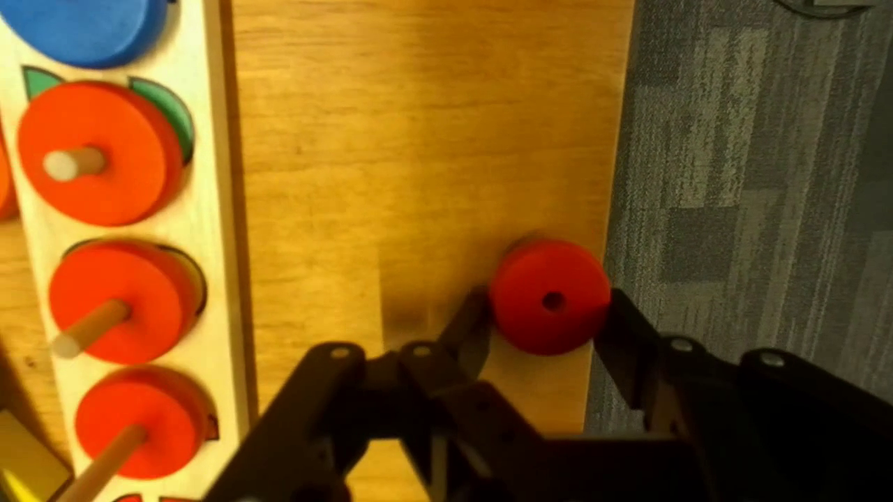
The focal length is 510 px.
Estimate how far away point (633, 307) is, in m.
0.151
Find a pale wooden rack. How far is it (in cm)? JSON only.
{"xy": [213, 230], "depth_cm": 14.5}
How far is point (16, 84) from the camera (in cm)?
13.0
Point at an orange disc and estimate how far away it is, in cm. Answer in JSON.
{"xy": [551, 288], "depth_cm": 14.9}
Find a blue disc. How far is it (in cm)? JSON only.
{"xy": [87, 28], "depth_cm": 11.8}
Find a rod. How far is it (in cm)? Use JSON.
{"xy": [91, 328], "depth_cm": 12.8}
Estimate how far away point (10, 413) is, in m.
0.173
